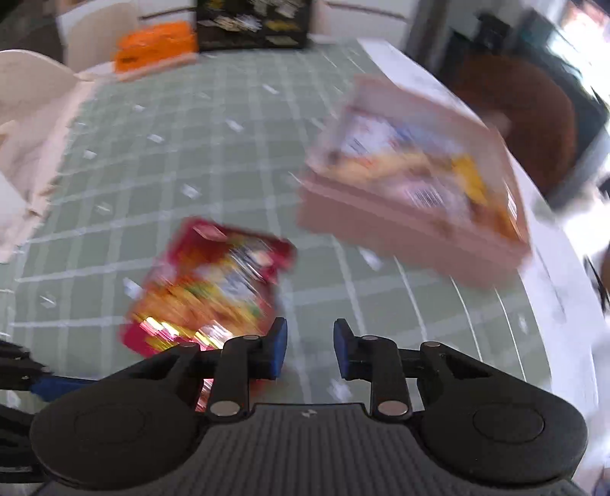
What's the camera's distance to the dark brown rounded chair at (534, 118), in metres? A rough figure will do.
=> Roughly 0.59 metres.
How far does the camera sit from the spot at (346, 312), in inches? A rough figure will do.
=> Around 8 inches.
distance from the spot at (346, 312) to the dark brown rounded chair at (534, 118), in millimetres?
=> Looks like 901 millimetres.
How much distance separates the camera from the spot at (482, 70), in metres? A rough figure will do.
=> I'd say 0.71 metres.
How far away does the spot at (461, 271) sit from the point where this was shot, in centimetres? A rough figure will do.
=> Maybe 22 centimetres.
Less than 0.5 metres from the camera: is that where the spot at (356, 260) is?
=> yes
